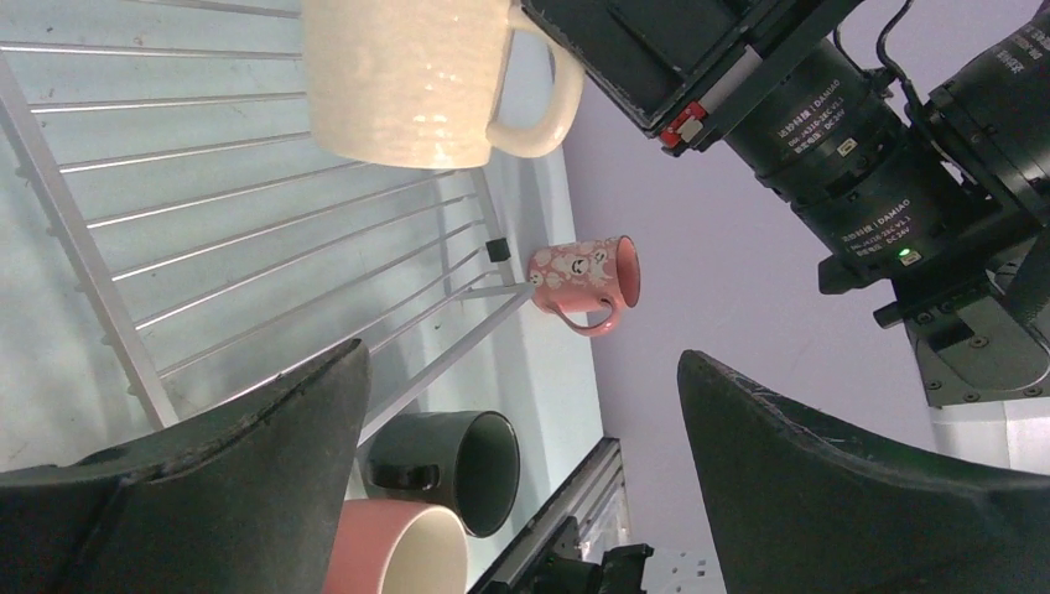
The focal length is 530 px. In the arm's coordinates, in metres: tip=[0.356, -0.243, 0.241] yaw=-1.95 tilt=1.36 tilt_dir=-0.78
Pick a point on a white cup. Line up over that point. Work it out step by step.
White cup: at (403, 56)
Where the gripper would land: (108, 390)
Error right in the image ~ 0.010 m
Error up in the image ~ 0.130 m
Image right, in the arm's axes = (cos(yaw), sin(yaw)) = (cos(-1.95), sin(-1.95)) = (-0.370, -0.929)
Image up, in the arm's axes = (-sin(yaw), cos(yaw)) = (0.929, -0.370)
Move = error right * image right + error up * image up = 0.010 * (-0.370, -0.929) + 0.130 * (0.929, -0.370) = (0.117, -0.057) m
New position = tip + move = (0.356, -0.243) + (0.117, -0.057) = (0.473, -0.300) m
Length of the move = sqrt(0.117**2 + (-0.057)**2) = 0.130 m
Lined up before moving (within 0.02 m)? 0.130 >= 0.02, so no
